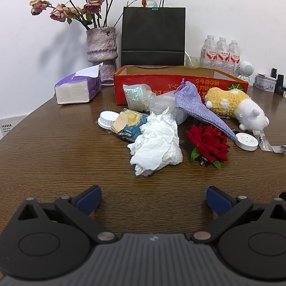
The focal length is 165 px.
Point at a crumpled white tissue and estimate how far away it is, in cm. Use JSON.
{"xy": [155, 145], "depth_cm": 18.3}
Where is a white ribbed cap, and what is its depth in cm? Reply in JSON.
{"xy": [107, 118], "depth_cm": 24.9}
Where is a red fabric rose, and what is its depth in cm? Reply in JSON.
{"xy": [208, 143], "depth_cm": 18.7}
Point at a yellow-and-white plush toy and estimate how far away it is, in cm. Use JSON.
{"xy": [236, 105], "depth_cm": 28.4}
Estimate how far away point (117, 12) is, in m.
0.540
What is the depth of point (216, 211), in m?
0.115
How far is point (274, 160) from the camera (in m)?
0.201
